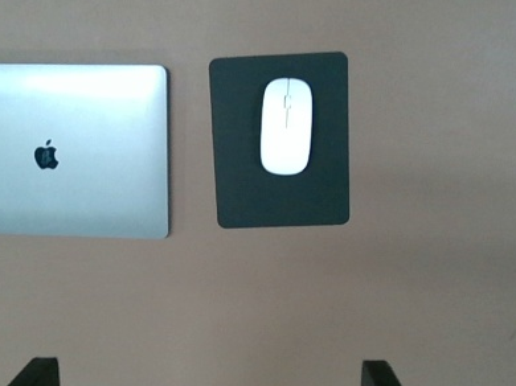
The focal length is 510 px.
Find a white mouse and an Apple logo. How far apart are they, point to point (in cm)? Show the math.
White mouse: pixel (286, 105), depth ≈ 60.0 cm
Apple logo: pixel (45, 155), depth ≈ 62.8 cm
Gap in the image plane ≈ 29.8 cm
Depth gap = 62.8 − 60.0 = 2.8 cm
Straight-line distance = √(gap in the image plane² + depth gap²) = √(29.8² + 2.8²) = 29.9 cm
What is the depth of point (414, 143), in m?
0.618
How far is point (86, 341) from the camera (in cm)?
68.2
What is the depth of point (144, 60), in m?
0.613
